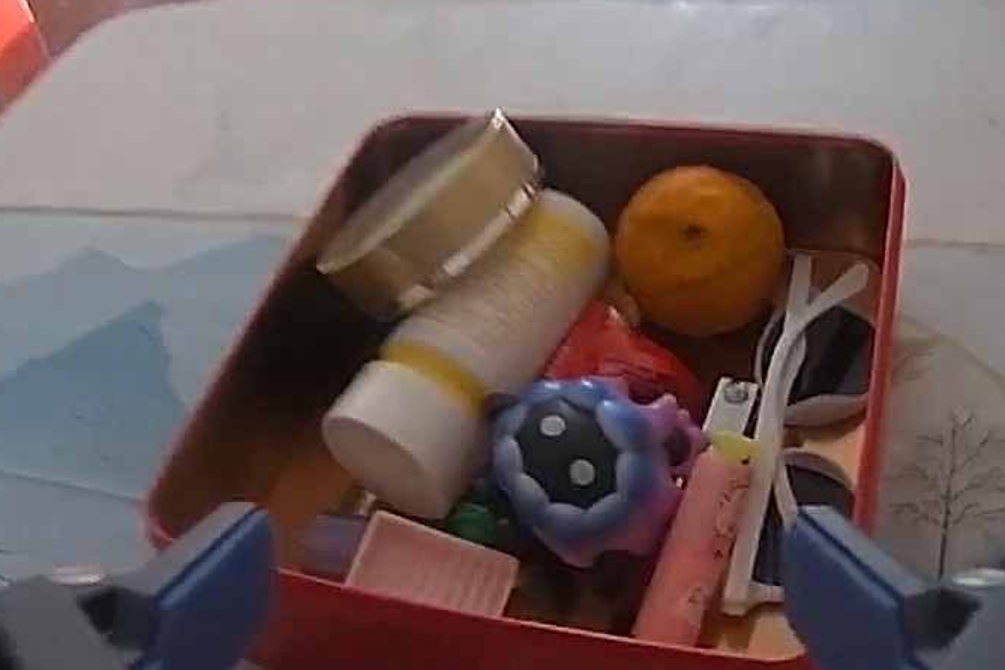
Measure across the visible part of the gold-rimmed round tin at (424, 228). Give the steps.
True size: about 6.9 cm
Endpoints: (351, 298), (520, 138)
Size in the image = sqrt((520 - 351)^2 + (298 - 138)^2) = 233 px
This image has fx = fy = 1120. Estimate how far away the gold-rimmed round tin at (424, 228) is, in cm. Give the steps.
Distance from the camera = focal length * true size / size in the image = 1120 * 6.9 / 233 = 33.2 cm
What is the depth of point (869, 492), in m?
0.260
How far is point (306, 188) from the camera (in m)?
0.464
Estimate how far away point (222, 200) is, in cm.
46.9
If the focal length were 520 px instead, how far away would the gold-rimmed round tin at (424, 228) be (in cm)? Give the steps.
Distance from the camera = focal length * true size / size in the image = 520 * 6.9 / 233 = 15.4 cm
